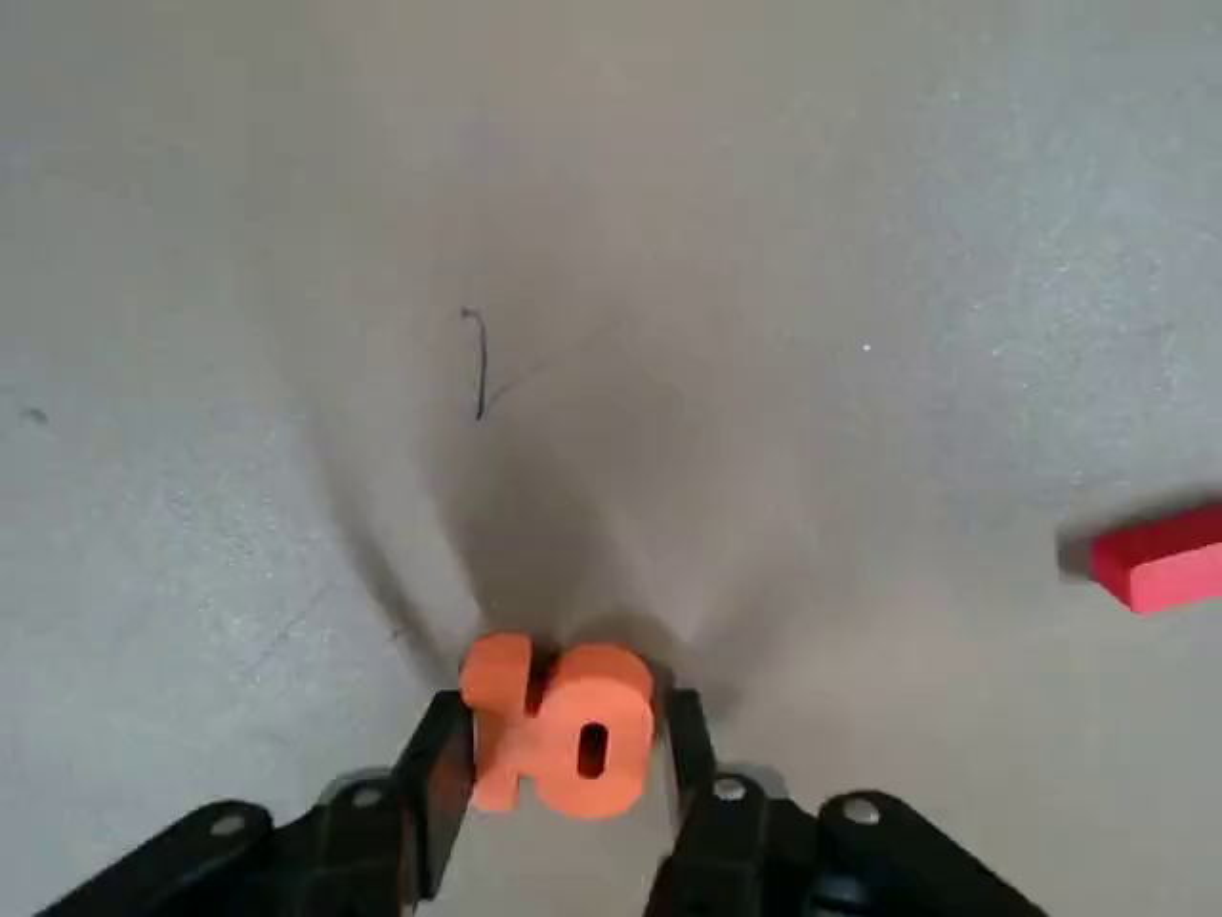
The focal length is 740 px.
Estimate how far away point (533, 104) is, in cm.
12.2
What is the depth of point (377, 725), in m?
0.165
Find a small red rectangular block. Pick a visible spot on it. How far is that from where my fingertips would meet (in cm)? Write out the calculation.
Where the fingertips would meet: at (572, 721), depth ≈ 15.6 cm
Small red rectangular block: at (1159, 564), depth ≈ 14.0 cm
Forward = object depth - fingertip depth = 14.0 - 15.6 = -1.6 cm
Right of the fingertips ≈ 11.3 cm
Down from the fingertips ≈ -3.5 cm
Straight-line distance = √(forward² + right² + down²) = √((-1.6)² + 11.3² + (-3.5)²) = 11.9 cm
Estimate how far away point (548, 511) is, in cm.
14.7
